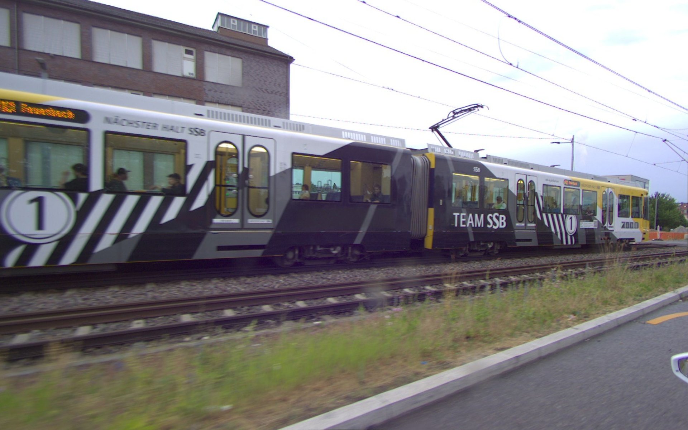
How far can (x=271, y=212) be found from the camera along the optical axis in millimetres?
8497

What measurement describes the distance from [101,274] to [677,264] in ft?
47.9

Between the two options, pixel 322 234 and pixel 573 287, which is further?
pixel 322 234

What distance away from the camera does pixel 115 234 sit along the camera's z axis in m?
6.91

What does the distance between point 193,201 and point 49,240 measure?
99.1 inches

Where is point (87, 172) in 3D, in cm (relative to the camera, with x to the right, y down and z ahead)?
(-489, -81, 666)

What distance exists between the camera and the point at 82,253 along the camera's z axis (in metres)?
6.71

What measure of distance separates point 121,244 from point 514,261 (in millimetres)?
11693

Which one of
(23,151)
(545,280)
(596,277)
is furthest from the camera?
(23,151)

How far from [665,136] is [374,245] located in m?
27.2

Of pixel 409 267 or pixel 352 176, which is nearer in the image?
pixel 409 267

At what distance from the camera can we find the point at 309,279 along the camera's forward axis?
8.36 m

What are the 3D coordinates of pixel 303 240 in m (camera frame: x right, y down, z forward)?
(-1.11, 0.56, 9.03)

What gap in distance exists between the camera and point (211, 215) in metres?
7.78

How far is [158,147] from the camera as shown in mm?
9256

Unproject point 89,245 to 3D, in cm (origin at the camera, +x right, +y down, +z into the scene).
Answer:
(-486, 51, 666)

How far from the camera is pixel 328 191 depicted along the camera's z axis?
10.2 metres

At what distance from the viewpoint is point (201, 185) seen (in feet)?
25.3

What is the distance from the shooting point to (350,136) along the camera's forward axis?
10046 mm

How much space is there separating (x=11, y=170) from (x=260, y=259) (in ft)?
19.8

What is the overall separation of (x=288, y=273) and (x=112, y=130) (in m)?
4.83

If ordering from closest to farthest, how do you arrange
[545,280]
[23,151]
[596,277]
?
1. [545,280]
2. [596,277]
3. [23,151]

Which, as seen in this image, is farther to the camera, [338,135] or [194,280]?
[338,135]
